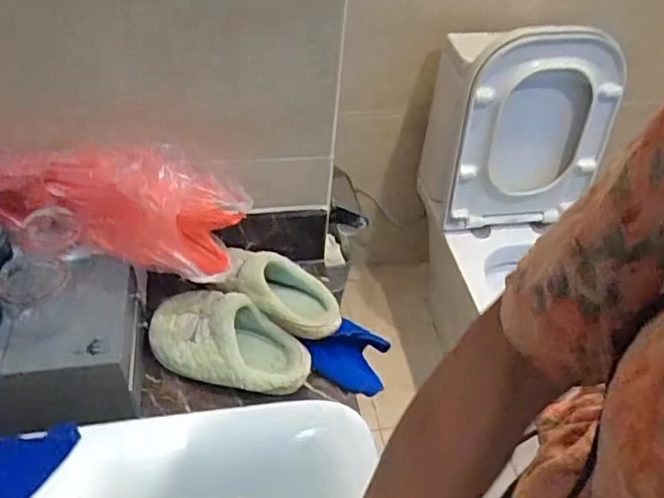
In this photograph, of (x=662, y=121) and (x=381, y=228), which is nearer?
(x=662, y=121)

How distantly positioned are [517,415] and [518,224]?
37.75 inches

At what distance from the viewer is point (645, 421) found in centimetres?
24.1

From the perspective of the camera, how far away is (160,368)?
0.742 metres

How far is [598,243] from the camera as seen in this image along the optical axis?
0.975 ft

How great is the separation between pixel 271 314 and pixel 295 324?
33mm

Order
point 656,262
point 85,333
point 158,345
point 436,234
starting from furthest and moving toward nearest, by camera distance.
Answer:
point 436,234
point 158,345
point 85,333
point 656,262

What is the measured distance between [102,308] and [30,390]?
11.3 centimetres

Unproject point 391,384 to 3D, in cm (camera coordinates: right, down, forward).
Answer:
(14.9, 33.9, 146.4)

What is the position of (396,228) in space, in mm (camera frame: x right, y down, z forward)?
(166, -52, 1505)

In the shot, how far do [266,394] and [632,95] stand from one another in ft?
3.595

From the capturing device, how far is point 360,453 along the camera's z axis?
62.3 cm

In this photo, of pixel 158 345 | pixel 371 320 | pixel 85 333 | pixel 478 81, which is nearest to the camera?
pixel 85 333

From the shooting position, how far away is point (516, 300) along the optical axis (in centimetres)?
35.5

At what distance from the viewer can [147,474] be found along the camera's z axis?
22.54 inches

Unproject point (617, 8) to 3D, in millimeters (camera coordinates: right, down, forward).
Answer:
(606, -511, 1244)

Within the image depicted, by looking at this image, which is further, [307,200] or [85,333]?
[307,200]

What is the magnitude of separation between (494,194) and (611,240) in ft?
3.182

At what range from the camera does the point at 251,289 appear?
2.449ft

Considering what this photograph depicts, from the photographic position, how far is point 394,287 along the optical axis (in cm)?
156.2

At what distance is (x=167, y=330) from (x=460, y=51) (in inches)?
29.03

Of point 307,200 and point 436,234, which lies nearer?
point 307,200

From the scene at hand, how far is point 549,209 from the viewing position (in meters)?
1.265
